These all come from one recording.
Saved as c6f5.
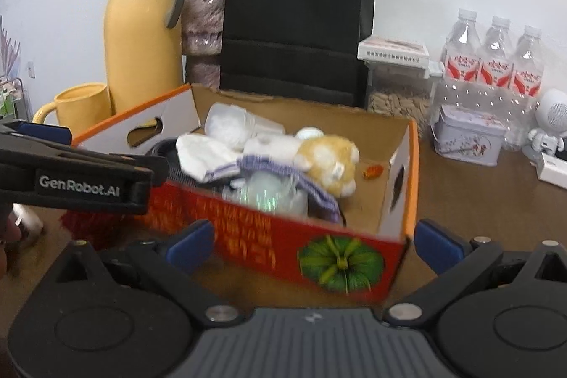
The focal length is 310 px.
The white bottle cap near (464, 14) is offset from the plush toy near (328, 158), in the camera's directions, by 23.7 cm to the right, 22.9 cm up and 19.1 cm forward.
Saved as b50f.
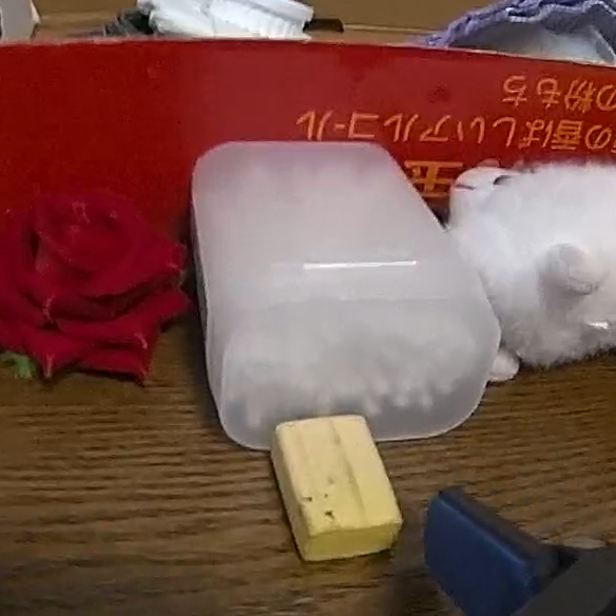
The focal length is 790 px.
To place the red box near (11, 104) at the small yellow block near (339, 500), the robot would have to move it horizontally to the right in the image.
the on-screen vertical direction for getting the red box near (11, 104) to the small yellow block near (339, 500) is down
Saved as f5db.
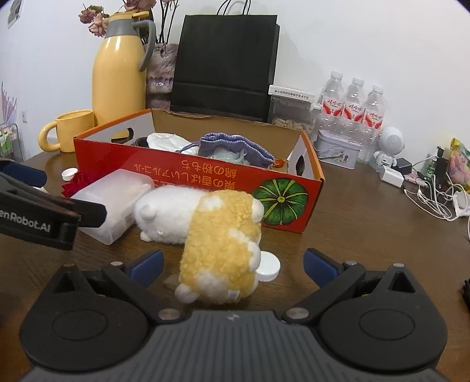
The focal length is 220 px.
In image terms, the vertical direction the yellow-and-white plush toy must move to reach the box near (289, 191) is up.
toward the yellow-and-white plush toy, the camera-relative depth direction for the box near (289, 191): closer
